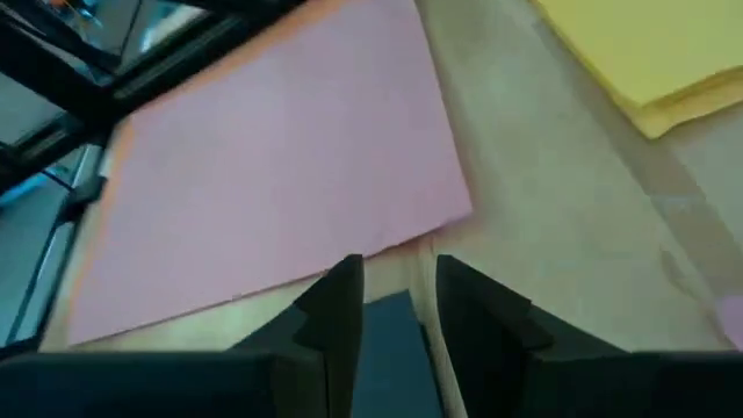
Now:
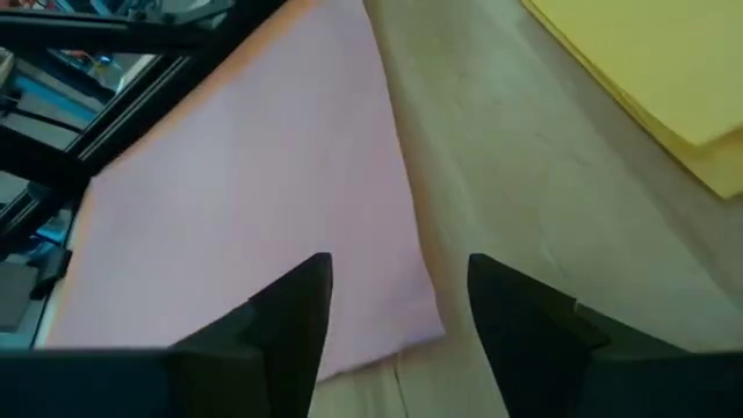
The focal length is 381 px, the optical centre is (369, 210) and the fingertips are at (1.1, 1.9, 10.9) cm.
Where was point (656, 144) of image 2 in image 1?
[615, 104]
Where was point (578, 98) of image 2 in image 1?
[568, 74]
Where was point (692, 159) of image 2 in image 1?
[635, 113]
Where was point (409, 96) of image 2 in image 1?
[448, 68]
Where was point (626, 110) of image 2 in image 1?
[598, 82]
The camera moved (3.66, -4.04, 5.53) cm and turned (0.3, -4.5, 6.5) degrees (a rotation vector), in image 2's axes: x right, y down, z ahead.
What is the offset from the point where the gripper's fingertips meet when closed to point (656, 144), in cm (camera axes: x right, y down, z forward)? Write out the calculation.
In image 1: (615, 104)
Lens distortion: small
With the camera's turn undone = (615, 104) rotated by (-0.3, 4.5, -6.5) degrees = (645, 70)
Disparity in y = 70 - 144 = -74 px
Pixels from centre = 70 - 210 = -140 px
Depth = (focal length * move down - pixels from centre * move ahead) / disparity = (381 * (-4.04) - (-140) * 5.53) / (-74) = (-1539.24 - (-774.2)) / (-74) = -765.04 / (-74) = 10.3 cm
Right of the camera: about 7.9 cm
Down from the camera: about -1.8 cm
Offset = (right, down, depth) - fingertips = (7.9, -1.8, 10.3) - (1.1, 1.9, 10.9) = (6.8, -3.7, -0.6) cm
Between the fingers? no
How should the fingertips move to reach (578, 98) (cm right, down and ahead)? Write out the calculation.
In image 1: (568, 74)
Lens distortion: small
With the camera's turn undone = (568, 74) rotated by (-0.3, 4.5, -6.5) degrees = (590, 46)
Disparity in y = 46 - 98 = -52 px
Pixels from centre = 46 - 210 = -164 px
Depth = (focal length * move down - pixels from centre * move ahead) / disparity = (381 * (-4.04) - (-164) * 5.53) / (-52) = (-1539.24 - (-906.92)) / (-52) = -632.32 / (-52) = 12.2 cm
Right of the camera = (x - centre x) * depth / focal length = (578 - 369) * 12.2 / 381 = 6.7 cm
Down from the camera = (y - centre y) * depth / focal length = (98 - 210) * 12.2 / 381 = -3.6 cm
Offset = (right, down, depth) - fingertips = (6.7, -3.6, 12.2) - (1.1, 1.9, 10.9) = (5.6, -5.5, 1.3) cm
Between the fingers? no
